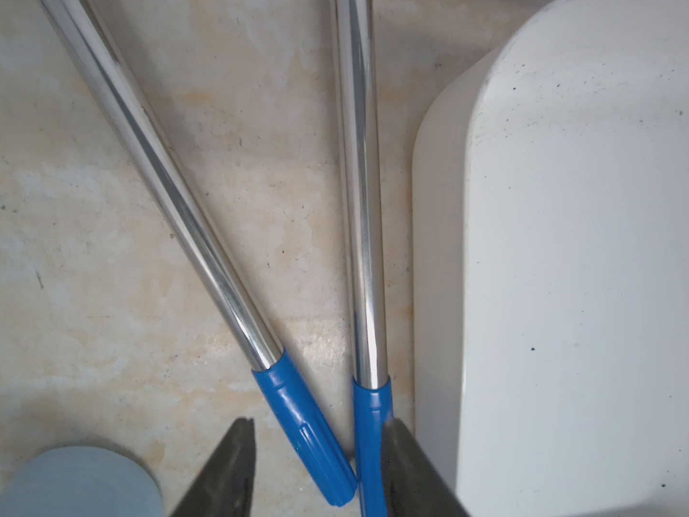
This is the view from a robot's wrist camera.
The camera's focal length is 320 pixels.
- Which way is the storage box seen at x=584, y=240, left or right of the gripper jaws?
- right
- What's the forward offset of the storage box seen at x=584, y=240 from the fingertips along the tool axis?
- roughly 125 mm
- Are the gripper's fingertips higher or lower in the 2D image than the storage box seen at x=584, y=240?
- lower
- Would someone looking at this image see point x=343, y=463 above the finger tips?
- no
